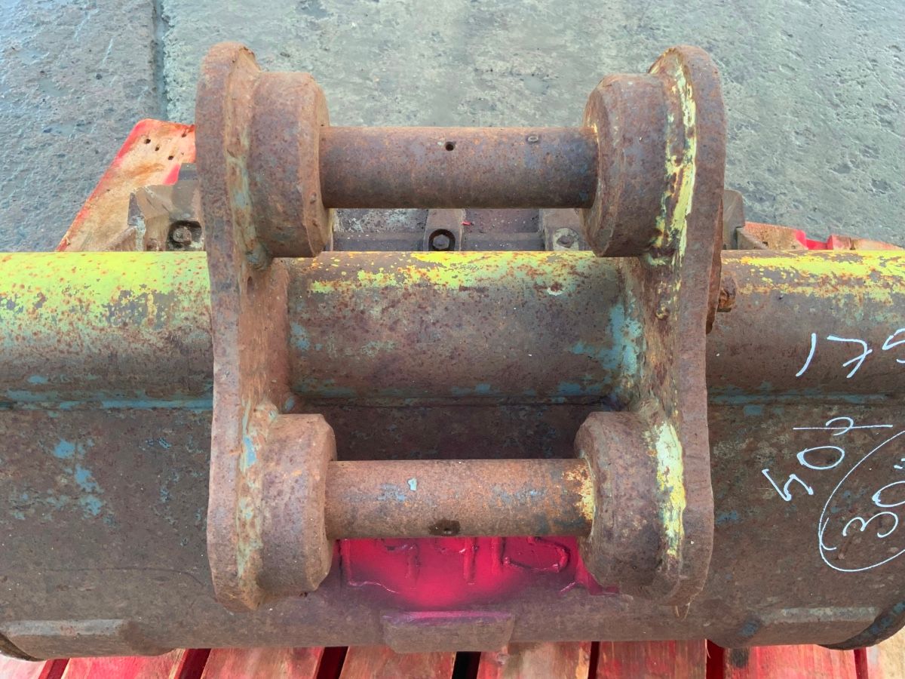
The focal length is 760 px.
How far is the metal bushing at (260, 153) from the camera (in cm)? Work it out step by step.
Edges: (252, 54), (258, 243)
Real size: about 12.1 cm
Size in the image = sqrt((258 - 252)^2 + (243 - 54)^2) = 189 px
Distance from the camera = focal length * real size / size in the image = 760 * 12.1 / 189 = 48.7 cm
